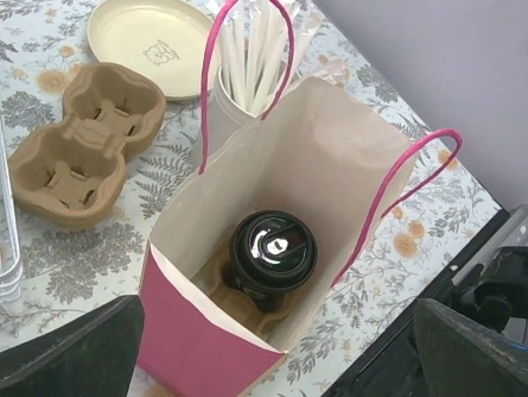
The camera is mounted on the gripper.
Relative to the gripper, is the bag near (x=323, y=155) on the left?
Nope
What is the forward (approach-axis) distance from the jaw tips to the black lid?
0.215m
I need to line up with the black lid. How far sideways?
0.006m left
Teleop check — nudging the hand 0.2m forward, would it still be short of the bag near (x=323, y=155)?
Yep
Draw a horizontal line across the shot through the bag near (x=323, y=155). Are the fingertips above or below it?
Below
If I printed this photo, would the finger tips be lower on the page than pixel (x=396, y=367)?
Nope
